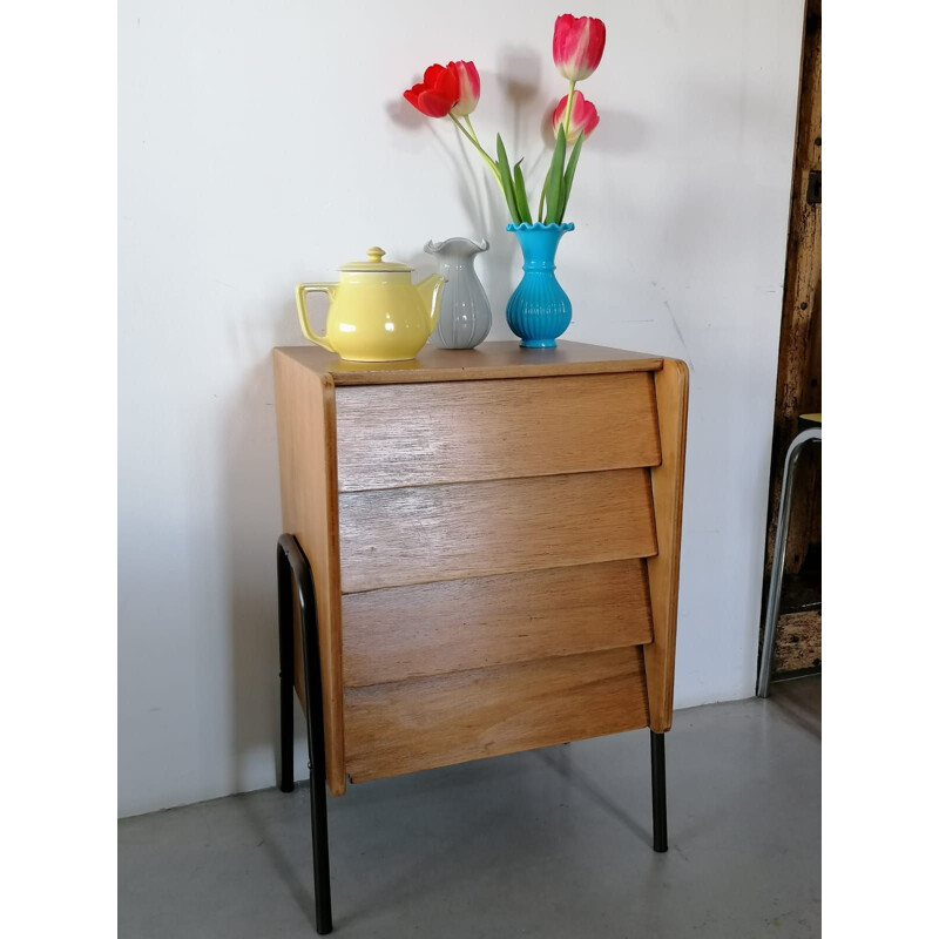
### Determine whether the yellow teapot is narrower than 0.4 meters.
Yes

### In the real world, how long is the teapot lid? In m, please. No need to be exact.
Approximately 0.1 meters

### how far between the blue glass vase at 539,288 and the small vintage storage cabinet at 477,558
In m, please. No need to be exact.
Approximately 0.5 meters

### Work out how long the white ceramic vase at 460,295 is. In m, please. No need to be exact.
Approximately 0.2 meters

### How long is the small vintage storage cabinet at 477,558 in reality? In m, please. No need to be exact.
Approximately 0.9 meters

